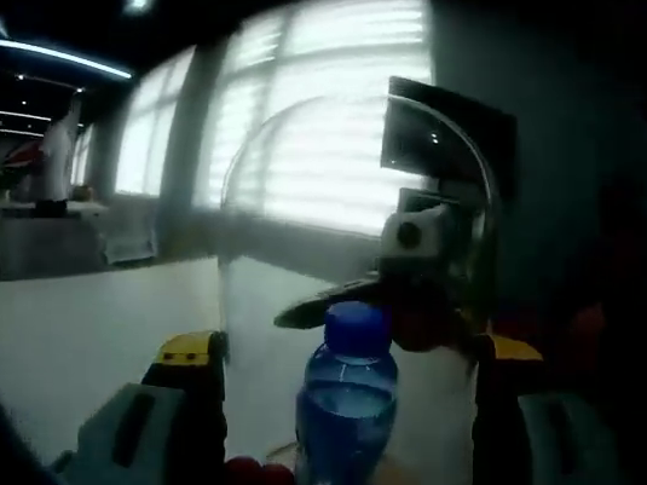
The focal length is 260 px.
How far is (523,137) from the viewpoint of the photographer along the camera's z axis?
901mm

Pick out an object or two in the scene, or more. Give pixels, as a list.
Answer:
- Mizone bottle (346, 413)
- clear glass dome cover (356, 292)
- white table (90, 334)

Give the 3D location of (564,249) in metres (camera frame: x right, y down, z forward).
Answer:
(1.129, 0.058, 0.810)

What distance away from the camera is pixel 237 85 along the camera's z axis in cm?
173.3

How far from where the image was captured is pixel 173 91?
7.039 feet

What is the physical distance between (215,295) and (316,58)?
5.281 feet

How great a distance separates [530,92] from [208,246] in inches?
92.74

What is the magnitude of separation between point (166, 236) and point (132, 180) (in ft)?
3.966

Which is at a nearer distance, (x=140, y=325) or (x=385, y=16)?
(x=140, y=325)

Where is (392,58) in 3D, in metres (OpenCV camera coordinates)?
(0.390, -1.108, 1.213)

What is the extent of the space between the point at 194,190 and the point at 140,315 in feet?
5.533

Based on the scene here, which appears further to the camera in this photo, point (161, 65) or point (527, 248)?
point (161, 65)

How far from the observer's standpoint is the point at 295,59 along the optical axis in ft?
4.935

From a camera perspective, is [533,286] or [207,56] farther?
[207,56]

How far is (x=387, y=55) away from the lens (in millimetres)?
1224

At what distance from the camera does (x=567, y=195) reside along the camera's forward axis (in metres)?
0.792

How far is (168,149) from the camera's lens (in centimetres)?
209.2

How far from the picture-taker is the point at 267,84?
1.606 metres
